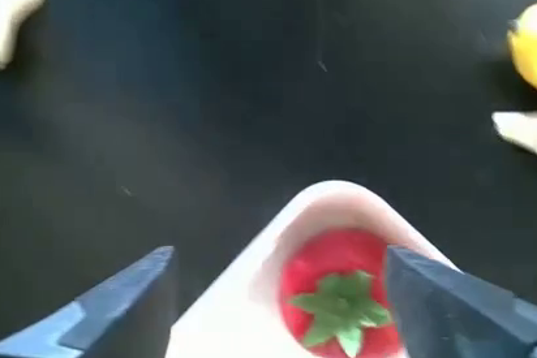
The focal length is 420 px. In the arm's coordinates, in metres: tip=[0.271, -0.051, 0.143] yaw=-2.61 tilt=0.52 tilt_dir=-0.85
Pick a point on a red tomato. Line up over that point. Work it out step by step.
Red tomato: at (342, 298)
Going straight down, the gripper lands at: (293, 260)
Gap right in the picture ≈ 0.021 m
Gap up in the picture ≈ -0.017 m
Picture right, in the arm's axes = (cos(yaw), sin(yaw)) = (cos(-2.61), sin(-2.61)) = (-0.862, -0.507)
Picture up, in the arm's axes = (-sin(yaw), cos(yaw)) = (0.507, -0.862)
Move = gap right · picture right + gap up · picture up = 0.021 · (-0.862, -0.507) + (-0.017) · (0.507, -0.862) = (-0.027, 0.004) m
Goal = tip + move = (0.271, -0.051) + (-0.027, 0.004) = (0.244, -0.047) m
Distance to move = √((-0.027)² + 0.004²) = 0.027 m
Lined up to begin with (within 0.02 m)? 0.027 ≥ 0.02, so no
